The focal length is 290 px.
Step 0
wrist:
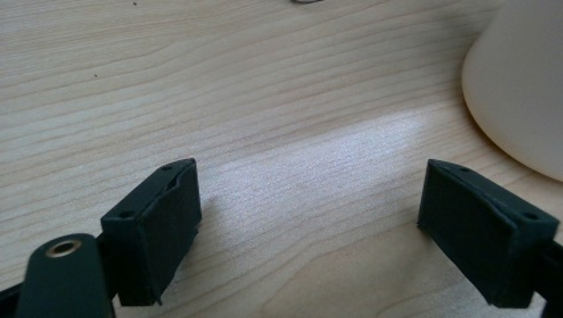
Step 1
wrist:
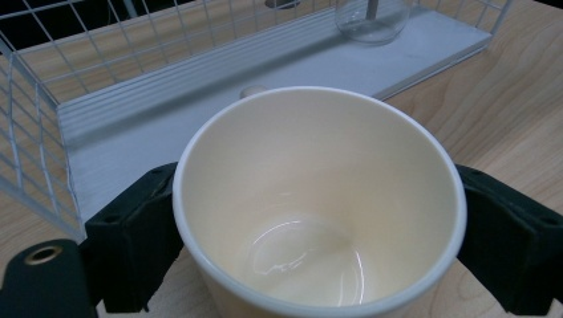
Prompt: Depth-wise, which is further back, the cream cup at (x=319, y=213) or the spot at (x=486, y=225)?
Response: The cream cup at (x=319, y=213)

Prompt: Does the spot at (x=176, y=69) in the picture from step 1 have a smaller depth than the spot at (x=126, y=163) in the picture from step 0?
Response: No

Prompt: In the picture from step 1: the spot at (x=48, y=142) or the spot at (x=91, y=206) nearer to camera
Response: The spot at (x=91, y=206)

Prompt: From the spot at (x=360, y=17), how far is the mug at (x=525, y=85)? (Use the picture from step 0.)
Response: 3.5 inches

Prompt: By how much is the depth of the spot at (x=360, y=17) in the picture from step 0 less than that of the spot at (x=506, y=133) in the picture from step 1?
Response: 2.8 inches

